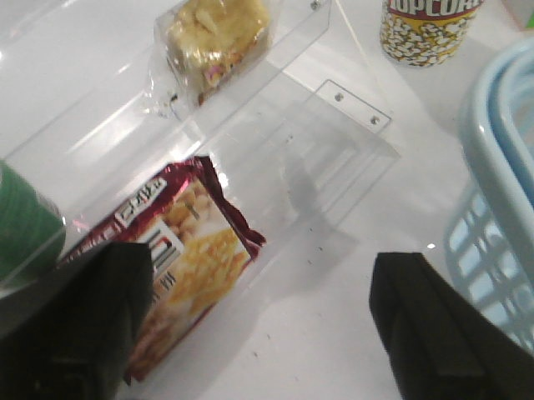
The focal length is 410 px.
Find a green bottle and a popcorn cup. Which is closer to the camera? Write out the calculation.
Green bottle: pixel (32, 227), depth ≈ 24.6 cm
Popcorn cup: pixel (423, 32), depth ≈ 41.0 cm
Compare the depths: 24.6 < 41.0
Closer: green bottle
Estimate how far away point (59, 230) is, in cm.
26.3
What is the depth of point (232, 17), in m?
0.27
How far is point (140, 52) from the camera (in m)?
0.50
